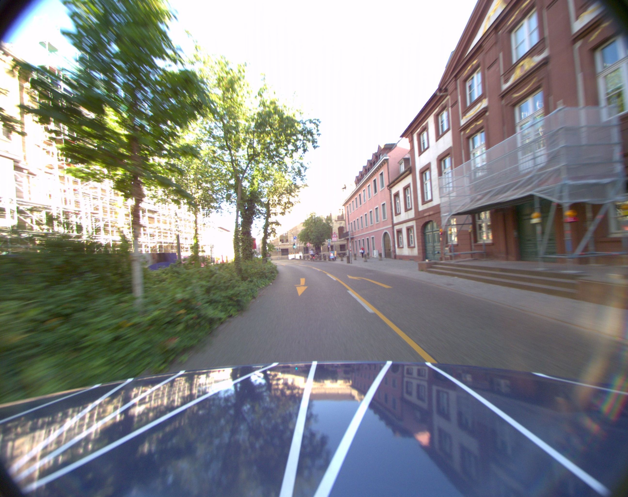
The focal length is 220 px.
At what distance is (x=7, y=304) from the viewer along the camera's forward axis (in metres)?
3.37

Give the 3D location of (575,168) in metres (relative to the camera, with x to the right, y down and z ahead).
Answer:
(6.95, -2.19, 5.90)

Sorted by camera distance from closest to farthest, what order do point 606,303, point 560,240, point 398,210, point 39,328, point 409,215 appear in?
point 39,328
point 606,303
point 560,240
point 409,215
point 398,210

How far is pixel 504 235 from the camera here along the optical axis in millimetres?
9820

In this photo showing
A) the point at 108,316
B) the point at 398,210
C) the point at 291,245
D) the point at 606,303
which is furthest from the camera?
the point at 291,245

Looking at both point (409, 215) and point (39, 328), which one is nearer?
point (39, 328)

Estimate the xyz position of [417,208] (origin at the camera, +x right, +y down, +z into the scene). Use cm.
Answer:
(841, -352, 1819)

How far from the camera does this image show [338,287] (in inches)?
385

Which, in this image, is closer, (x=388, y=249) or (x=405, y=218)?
(x=405, y=218)

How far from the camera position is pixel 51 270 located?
12.9 feet

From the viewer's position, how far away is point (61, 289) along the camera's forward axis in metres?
4.57

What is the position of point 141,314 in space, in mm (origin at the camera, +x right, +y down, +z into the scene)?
(-2705, 981, 3436)

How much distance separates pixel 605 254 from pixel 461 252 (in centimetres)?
635

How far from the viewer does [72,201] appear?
18889 mm

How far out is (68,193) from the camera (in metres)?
18.0

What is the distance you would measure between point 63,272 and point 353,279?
1035cm

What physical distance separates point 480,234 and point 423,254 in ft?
20.8

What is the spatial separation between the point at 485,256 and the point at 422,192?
798 cm

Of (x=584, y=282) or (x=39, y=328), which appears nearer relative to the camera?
(x=39, y=328)

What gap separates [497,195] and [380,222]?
697 inches

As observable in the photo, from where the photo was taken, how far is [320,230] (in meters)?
35.7

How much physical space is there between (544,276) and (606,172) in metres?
3.36

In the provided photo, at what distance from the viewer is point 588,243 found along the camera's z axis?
19.2 ft
